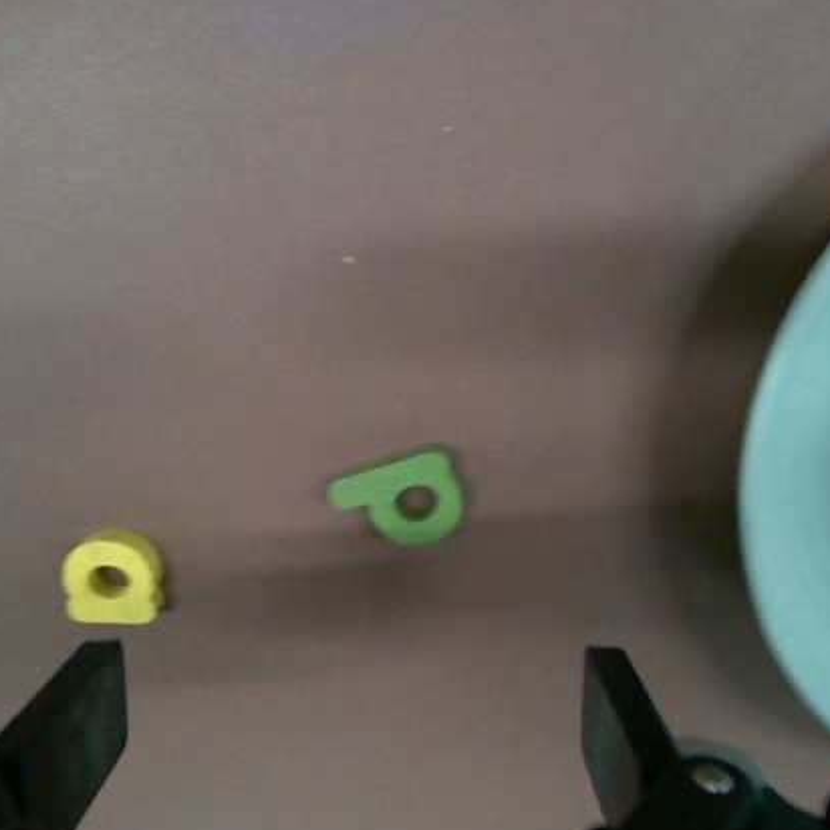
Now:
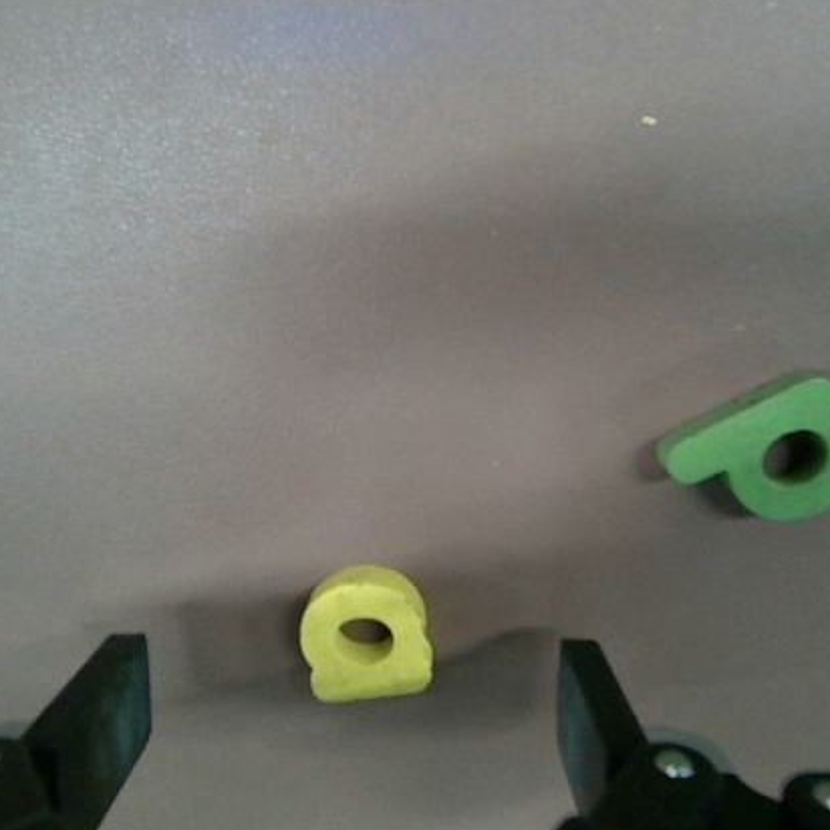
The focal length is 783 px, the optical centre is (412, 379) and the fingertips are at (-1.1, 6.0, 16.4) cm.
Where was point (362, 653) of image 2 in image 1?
[106, 591]
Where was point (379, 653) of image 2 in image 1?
[118, 593]
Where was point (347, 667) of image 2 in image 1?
[93, 599]
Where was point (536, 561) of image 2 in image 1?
[242, 544]
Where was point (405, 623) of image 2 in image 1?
[139, 574]
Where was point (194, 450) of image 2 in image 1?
[13, 425]
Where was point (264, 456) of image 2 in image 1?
[60, 441]
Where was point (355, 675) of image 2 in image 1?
[98, 605]
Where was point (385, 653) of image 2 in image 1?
[122, 593]
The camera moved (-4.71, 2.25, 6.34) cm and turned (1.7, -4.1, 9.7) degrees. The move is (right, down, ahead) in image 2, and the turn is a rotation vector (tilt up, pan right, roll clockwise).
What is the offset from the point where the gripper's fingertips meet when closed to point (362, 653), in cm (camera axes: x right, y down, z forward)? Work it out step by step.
Same point in image 1: (106, 591)
Lens distortion: small
With the camera's turn undone = (106, 591) rotated by (-1.7, 4.1, -9.7) degrees = (207, 654)
Shift in x = 207 - 362 = -155 px
Pixels from centre = 207 - 412 = -205 px
Depth = (focal length · move right - pixels from centre · move ahead) / shift = (783 · (-4.71) - (-205) · 6.34) / (-155) = (-3687.93 - (-1299.7)) / (-155) = -2388.23 / (-155) = 15.4 cm
Right of the camera = (x - centre x) · depth / focal length = (362 - 412) · 15.4 / 783 = -1.0 cm
Down from the camera = (y - centre y) · depth / focal length = (653 - 379) · 15.4 / 783 = 5.4 cm
From the fingertips = (right, down, depth) - fingertips = (-1.0, 5.4, 15.4) - (-1.1, 6.0, 16.4) = (0.1, -0.6, -1.0) cm
Would closing now pinch that exact spot? yes
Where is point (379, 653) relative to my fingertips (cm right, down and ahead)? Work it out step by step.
Same point in image 1: (118, 593)
Lens distortion: small
With the camera's turn undone = (118, 593) rotated by (-1.7, 4.1, -9.7) degrees = (219, 654)
Shift in x = 219 - 379 = -160 px
Pixels from centre = 219 - 412 = -193 px
Depth = (focal length · move right - pixels from centre · move ahead) / shift = (783 · (-4.71) - (-193) · 6.34) / (-160) = (-3687.93 - (-1223.62)) / (-160) = -2464.31 / (-160) = 15.4 cm
Right of the camera = (x - centre x) · depth / focal length = (379 - 412) · 15.4 / 783 = -0.6 cm
Down from the camera = (y - centre y) · depth / focal length = (653 - 379) · 15.4 / 783 = 5.4 cm
From the fingertips = (right, down, depth) - fingertips = (-0.6, 5.4, 15.4) - (-1.1, 6.0, 16.4) = (0.5, -0.6, -1.0) cm
Would closing now pinch that exact spot? yes
